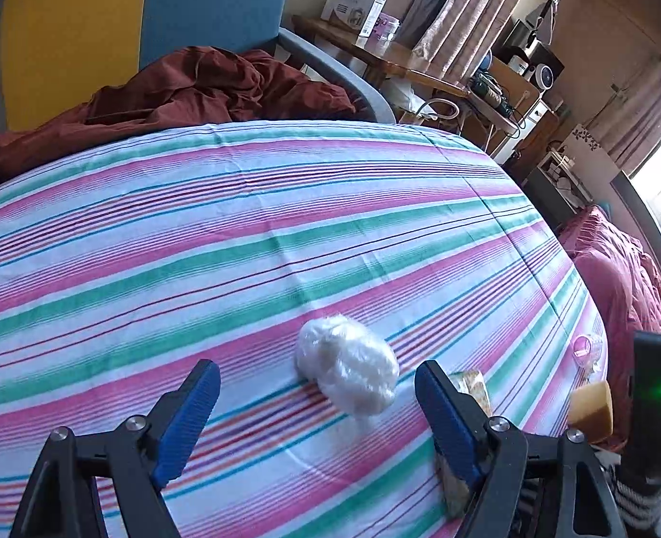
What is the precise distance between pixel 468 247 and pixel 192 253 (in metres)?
0.282

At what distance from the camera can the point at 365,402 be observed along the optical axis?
14.4 cm

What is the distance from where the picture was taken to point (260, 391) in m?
0.156

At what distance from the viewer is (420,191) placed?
1.098ft

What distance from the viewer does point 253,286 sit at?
7.54 inches

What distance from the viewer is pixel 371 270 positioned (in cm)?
23.7

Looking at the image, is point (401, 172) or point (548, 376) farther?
point (401, 172)

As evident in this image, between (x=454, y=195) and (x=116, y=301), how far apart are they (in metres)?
0.391

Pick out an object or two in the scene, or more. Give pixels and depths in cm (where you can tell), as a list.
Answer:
- white crumpled plastic ball [348, 371]: 14.8 cm
- cluttered desk [420, 66]
- brown cloth [166, 95]: 29.8 cm

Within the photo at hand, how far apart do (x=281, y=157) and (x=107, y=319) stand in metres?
0.215

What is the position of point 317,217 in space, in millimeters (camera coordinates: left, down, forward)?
(11, -43, 247)

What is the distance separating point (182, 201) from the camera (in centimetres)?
20.7

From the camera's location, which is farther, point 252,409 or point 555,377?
point 555,377

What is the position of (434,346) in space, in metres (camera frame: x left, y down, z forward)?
(-0.083, 0.060, 0.218)

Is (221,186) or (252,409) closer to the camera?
(252,409)

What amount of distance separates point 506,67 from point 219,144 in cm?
210.7

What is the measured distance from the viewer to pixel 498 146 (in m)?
1.659

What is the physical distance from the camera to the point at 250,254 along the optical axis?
204 millimetres
